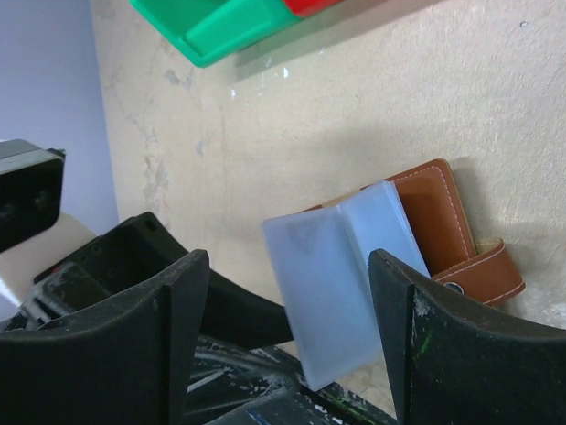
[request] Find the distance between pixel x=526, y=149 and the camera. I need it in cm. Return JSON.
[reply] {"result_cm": 15.2}
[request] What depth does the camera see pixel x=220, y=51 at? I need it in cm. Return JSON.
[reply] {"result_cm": 26.6}
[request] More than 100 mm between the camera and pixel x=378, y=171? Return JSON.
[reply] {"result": true}
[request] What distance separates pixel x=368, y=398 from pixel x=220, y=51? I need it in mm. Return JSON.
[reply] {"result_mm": 271}
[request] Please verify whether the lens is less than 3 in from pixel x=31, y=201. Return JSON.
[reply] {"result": false}
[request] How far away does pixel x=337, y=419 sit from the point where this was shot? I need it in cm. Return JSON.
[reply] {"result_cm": 27.1}
